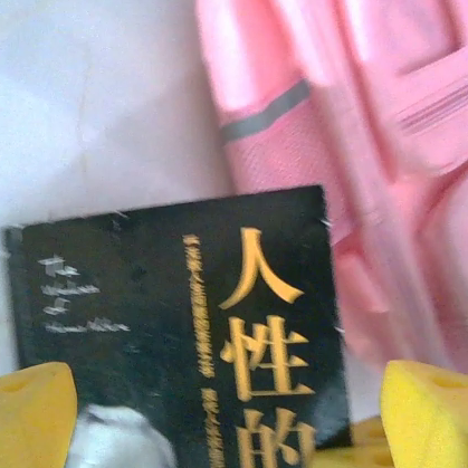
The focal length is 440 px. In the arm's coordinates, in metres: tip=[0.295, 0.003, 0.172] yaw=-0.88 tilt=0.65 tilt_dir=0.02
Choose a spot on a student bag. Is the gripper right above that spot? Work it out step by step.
Student bag: at (400, 121)
Going straight down, the gripper lands at: (129, 318)
Gap right in the image: about 0.135 m
Gap up in the image: about 0.091 m
Image right, in the arm's axes = (cos(yaw), sin(yaw)) = (cos(-0.88), sin(-0.88)) = (0.637, -0.771)
Image up, in the arm's axes = (-sin(yaw), cos(yaw)) = (0.771, 0.637)
Move = gap right * image right + gap up * image up = 0.135 * (0.637, -0.771) + 0.091 * (0.771, 0.637) = (0.156, -0.046) m
New position = tip + move = (0.295, 0.003) + (0.156, -0.046) = (0.451, -0.043) m
Distance to move = sqrt(0.156^2 + (-0.046)^2) = 0.163 m
Lined up (within 0.02 m)? 0.163 >= 0.02, so no
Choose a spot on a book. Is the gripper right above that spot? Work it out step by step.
Book: at (188, 322)
Going straight down, the gripper lands at: (129, 318)
Gap right in the image: about 0.020 m
Gap up in the image: about -0.001 m
Image right, in the arm's axes = (cos(yaw), sin(yaw)) = (cos(-0.88), sin(-0.88)) = (0.637, -0.771)
Image up, in the arm's axes = (-sin(yaw), cos(yaw)) = (0.771, 0.637)
Move = gap right * image right + gap up * image up = 0.020 * (0.637, -0.771) + (-0.001) * (0.771, 0.637) = (0.012, -0.016) m
New position = tip + move = (0.295, 0.003) + (0.012, -0.016) = (0.307, -0.013) m
Distance to move = sqrt(0.012^2 + (-0.016)^2) = 0.02000 m
Lined up (within 0.02 m)? 0.02000 >= 0.02, so no
